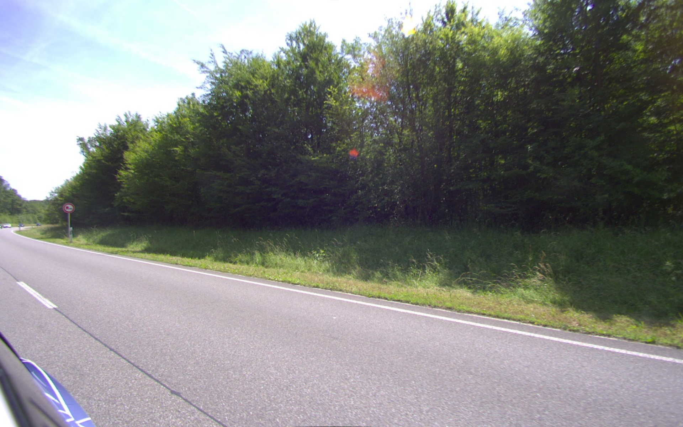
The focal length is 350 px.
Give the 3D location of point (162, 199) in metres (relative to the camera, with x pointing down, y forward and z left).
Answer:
(-0.98, 27.56, 13.49)

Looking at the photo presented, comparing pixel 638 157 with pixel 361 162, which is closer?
pixel 638 157

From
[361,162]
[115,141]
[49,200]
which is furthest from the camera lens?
[49,200]

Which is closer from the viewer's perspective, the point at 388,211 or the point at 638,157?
the point at 638,157

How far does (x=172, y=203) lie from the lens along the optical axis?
1089 inches

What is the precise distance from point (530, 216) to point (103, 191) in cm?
4069

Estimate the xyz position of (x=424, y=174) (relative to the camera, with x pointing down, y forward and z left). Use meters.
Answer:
(-1.34, 12.84, -3.19)

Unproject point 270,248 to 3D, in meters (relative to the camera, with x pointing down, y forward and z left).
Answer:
(1.47, 15.07, 2.79)

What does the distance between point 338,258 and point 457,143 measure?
633 cm

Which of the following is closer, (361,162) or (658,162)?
(658,162)

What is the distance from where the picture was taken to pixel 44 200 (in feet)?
218

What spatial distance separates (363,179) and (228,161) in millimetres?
9284

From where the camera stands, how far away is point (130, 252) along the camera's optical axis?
57.2 ft

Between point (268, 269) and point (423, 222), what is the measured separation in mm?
6418

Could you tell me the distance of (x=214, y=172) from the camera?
2172cm

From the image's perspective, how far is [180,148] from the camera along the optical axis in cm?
2731

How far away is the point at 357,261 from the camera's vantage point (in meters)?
11.5

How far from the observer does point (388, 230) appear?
1287 centimetres

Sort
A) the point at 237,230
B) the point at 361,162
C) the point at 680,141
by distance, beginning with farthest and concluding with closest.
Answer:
1. the point at 237,230
2. the point at 361,162
3. the point at 680,141

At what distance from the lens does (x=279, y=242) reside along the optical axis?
15.5m

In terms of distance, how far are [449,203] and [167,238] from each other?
1744 cm

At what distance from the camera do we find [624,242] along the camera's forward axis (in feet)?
27.6

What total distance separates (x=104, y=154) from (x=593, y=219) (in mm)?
43861
